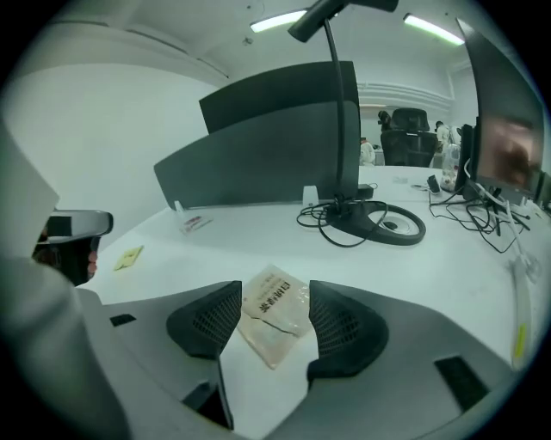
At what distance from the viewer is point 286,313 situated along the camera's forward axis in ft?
0.406

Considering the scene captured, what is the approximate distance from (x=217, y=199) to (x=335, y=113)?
43.9 cm

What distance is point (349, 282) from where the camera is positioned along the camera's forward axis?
0.139 meters

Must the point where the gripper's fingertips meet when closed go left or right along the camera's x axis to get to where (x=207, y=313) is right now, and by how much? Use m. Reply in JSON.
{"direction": "left", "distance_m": 0.028}

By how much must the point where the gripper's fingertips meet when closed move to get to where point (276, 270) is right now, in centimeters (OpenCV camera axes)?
(1.1, 2.5, 7.4)

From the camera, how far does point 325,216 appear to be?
0.890 ft

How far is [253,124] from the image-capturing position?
0.288 metres

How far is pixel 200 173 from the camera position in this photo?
40.8cm

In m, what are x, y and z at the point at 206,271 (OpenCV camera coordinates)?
(-0.116, 0.094, 0.198)

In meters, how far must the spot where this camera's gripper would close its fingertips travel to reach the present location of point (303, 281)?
0.075

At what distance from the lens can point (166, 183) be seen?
0.489m

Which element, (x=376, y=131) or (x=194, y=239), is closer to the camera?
(x=194, y=239)

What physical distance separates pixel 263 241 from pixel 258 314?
0.138m

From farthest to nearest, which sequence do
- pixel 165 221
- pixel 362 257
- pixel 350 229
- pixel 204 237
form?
1. pixel 165 221
2. pixel 204 237
3. pixel 350 229
4. pixel 362 257

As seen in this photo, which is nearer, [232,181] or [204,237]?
[204,237]

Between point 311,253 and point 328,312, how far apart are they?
131mm

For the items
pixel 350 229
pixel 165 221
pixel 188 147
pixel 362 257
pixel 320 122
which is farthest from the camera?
pixel 165 221

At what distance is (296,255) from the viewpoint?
200 mm

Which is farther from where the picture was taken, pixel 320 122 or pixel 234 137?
pixel 234 137

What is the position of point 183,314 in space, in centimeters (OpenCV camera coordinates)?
(-4.0, 4.3, 4.2)

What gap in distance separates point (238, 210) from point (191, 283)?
27.0 cm

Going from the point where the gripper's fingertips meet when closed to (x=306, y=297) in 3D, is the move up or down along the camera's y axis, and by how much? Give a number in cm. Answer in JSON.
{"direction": "down", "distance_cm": 4.3}

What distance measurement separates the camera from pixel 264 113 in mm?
398

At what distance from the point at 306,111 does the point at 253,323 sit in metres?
0.390

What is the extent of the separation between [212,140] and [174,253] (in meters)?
0.330

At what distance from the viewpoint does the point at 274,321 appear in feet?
0.385

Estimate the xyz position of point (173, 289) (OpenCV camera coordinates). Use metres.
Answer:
(-0.167, 0.121, 0.167)
